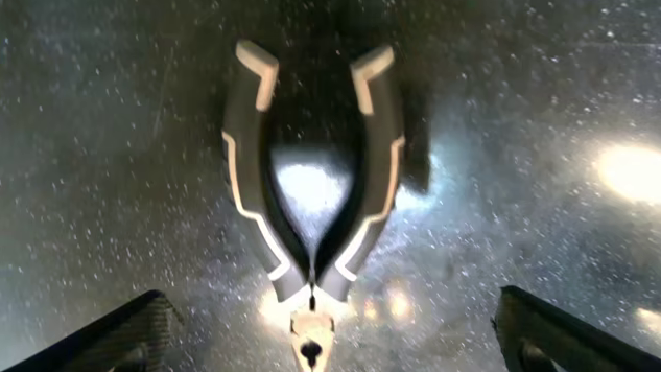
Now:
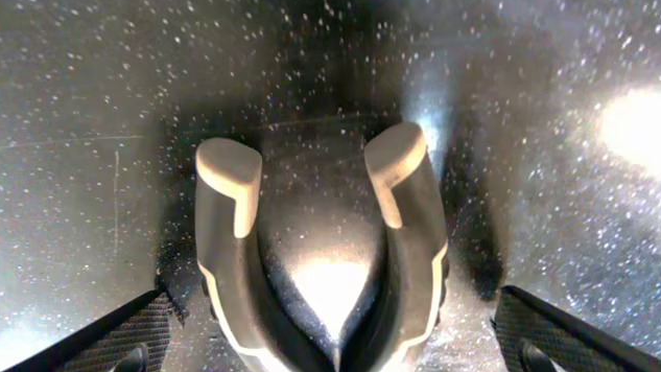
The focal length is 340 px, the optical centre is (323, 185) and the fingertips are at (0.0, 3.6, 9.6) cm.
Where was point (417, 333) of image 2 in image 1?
[377, 210]
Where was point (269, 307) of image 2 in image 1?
[267, 188]
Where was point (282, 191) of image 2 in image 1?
[288, 96]
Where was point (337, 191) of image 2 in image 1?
[329, 101]
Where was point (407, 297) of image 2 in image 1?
[373, 175]
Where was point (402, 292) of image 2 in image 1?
[369, 172]
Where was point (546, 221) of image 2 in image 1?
[479, 145]
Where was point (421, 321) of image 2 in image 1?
[381, 198]
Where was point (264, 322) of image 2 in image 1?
[263, 196]
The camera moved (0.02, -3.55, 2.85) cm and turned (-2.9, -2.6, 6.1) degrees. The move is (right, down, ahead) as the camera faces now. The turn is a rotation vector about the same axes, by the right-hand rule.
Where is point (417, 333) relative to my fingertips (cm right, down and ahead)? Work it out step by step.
Same point in image 1: (377, 210)
Lens distortion: small
With the camera's turn undone = (377, 210) rotated by (2.9, 2.6, -6.1) degrees = (394, 186)
Disparity in y = 186 - 333 = -147 px
Pixels from centre = 186 - 185 = 1 px
Depth = (focal length * move down - pixels from centre * move ahead) / disparity = (340 * (-3.55) - 1 * 2.85) / (-147) = (-1207 - 2.85) / (-147) = -1209.85 / (-147) = 8.2 cm
Right of the camera = (x - centre x) * depth / focal length = (417 - 323) * 8.2 / 340 = 2.3 cm
Down from the camera = (y - centre y) * depth / focal length = (333 - 185) * 8.2 / 340 = 3.6 cm
From the fingertips = (right, down, depth) - fingertips = (2.3, 3.6, 8.2) - (0.0, 3.6, 9.6) = (2.3, 0.0, -1.4) cm
If I closed now, would that point be between the fingertips? maybe
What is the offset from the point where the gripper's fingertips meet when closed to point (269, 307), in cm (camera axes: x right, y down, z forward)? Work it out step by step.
Same point in image 1: (267, 188)
Lens distortion: small
With the camera's turn undone = (267, 188) rotated by (2.9, 2.6, -6.1) degrees = (282, 176)
Disparity in y = 176 - 307 = -131 px
Pixels from centre = 176 - 185 = -9 px
Depth = (focal length * move down - pixels from centre * move ahead) / disparity = (340 * (-3.55) - (-9) * 2.85) / (-131) = (-1207 - (-25.65)) / (-131) = -1181.35 / (-131) = 9.0 cm
Right of the camera = (x - centre x) * depth / focal length = (269 - 323) * 9.0 / 340 = -1.4 cm
Down from the camera = (y - centre y) * depth / focal length = (307 - 185) * 9.0 / 340 = 3.2 cm
From the fingertips = (right, down, depth) - fingertips = (-1.4, 3.2, 9.0) - (0.0, 3.6, 9.6) = (-1.4, -0.4, -0.6) cm
If I closed now, would that point be between the fingertips? yes
